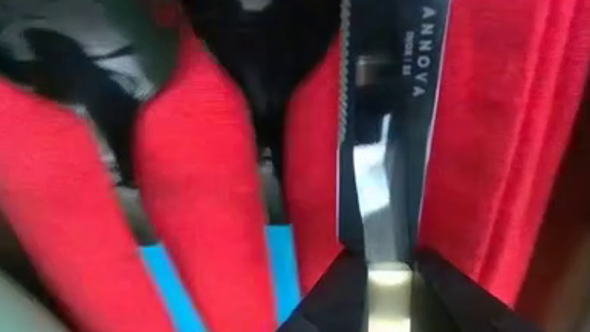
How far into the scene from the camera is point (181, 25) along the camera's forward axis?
8.6cm

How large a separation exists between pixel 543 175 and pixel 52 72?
0.093 meters

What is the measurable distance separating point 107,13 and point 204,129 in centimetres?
2.6

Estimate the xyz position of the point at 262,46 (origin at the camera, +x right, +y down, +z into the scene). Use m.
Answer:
(-0.005, -0.020, 0.086)

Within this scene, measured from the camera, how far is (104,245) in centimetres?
11.5

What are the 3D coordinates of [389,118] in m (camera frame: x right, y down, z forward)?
(0.017, -0.008, 0.088)

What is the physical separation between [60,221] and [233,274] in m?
0.039

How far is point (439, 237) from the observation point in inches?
4.02

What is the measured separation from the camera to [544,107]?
8.4 cm

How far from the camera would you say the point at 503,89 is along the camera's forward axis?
81 mm

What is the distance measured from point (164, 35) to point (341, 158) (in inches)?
1.48

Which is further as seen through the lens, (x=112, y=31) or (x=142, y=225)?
(x=142, y=225)

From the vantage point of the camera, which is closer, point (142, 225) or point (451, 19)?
point (451, 19)

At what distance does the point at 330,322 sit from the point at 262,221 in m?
0.043

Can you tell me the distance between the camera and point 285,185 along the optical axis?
103 mm

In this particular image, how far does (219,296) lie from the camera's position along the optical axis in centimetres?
12.1

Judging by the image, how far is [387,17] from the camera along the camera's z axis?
0.078 m

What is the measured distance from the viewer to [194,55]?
89 millimetres

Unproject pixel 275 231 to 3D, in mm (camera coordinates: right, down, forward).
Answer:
(-4, 15, 111)

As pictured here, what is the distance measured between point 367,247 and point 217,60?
0.155 ft
